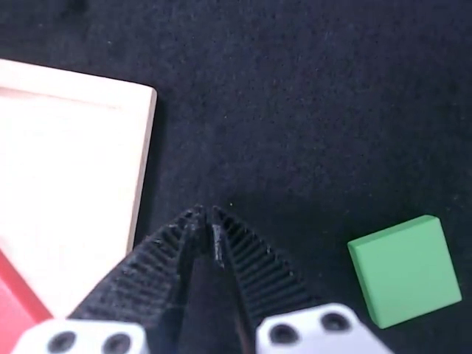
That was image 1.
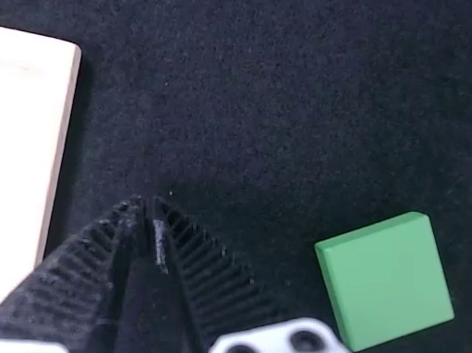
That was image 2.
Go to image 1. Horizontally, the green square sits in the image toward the right.
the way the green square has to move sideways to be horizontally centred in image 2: left.
